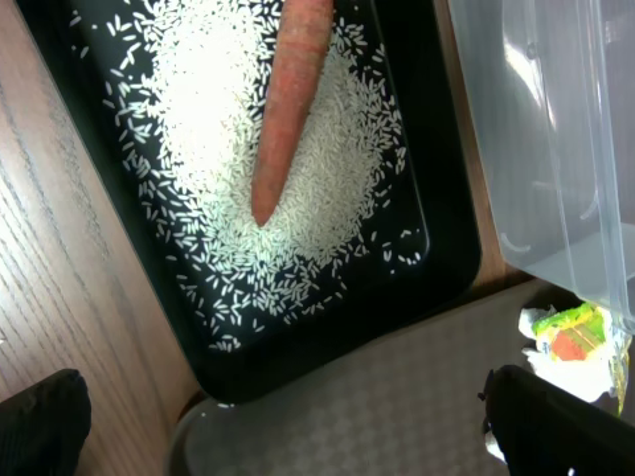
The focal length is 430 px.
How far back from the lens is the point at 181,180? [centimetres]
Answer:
Roughly 23.6 cm.
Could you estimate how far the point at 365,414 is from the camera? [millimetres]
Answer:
325 mm.
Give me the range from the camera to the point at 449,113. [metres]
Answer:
Estimated at 0.256 m.
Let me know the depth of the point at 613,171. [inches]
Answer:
It's roughly 8.8 in from the lens.
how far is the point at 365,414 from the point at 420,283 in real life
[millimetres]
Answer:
Around 109 mm, point to point.
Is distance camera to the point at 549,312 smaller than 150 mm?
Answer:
no
